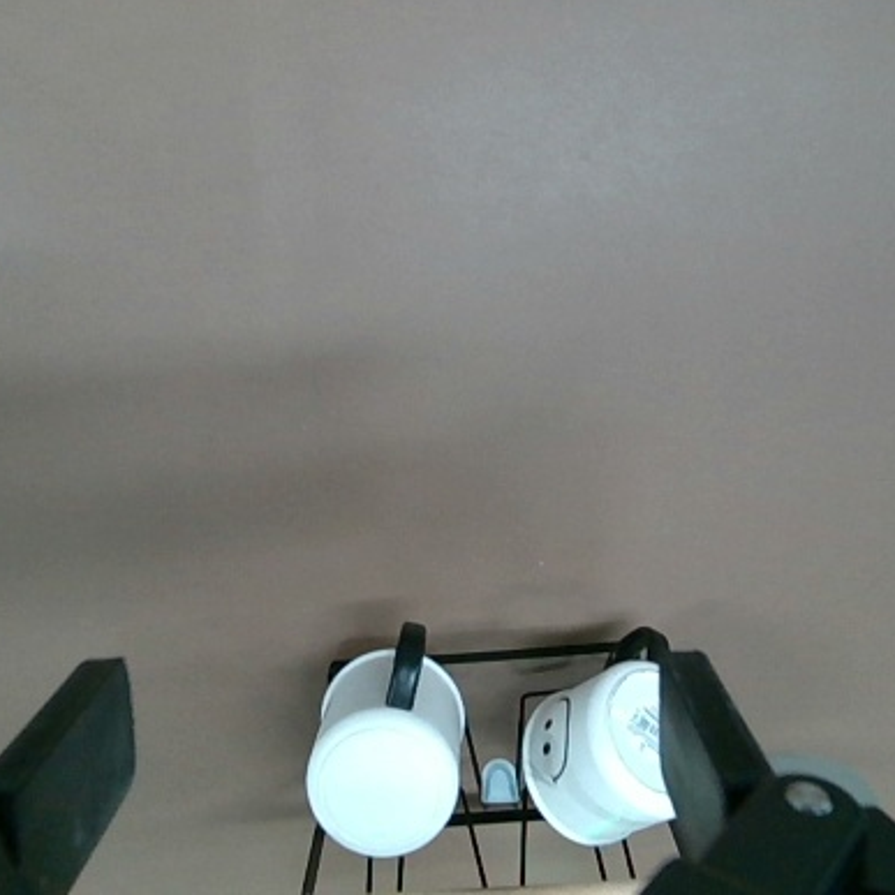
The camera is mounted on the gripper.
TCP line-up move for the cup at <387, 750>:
1.0 in to the left, 8.1 in down
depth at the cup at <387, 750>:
19.7 in
